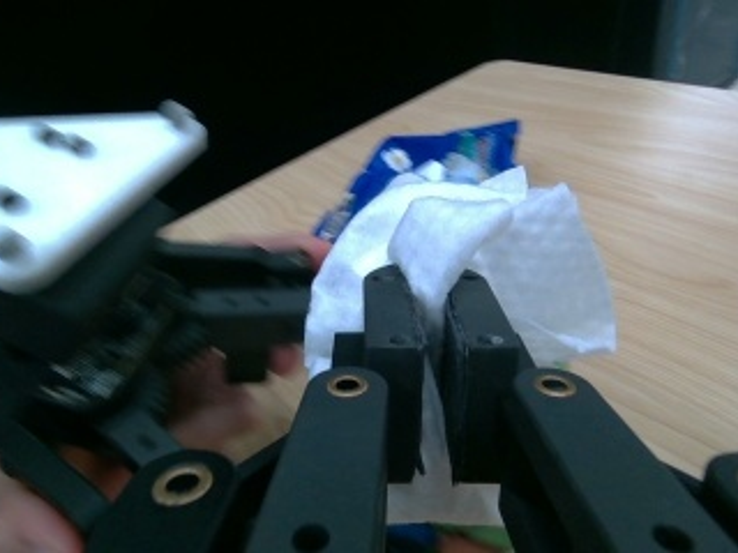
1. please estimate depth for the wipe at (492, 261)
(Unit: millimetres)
113 mm or so.
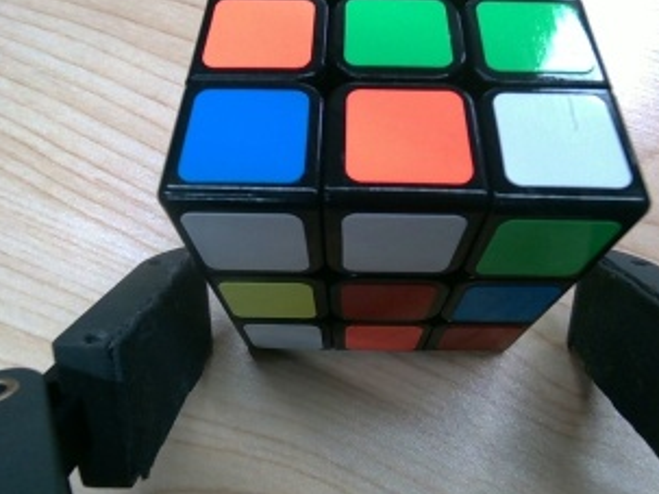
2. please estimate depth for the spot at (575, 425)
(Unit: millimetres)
93 mm or so.
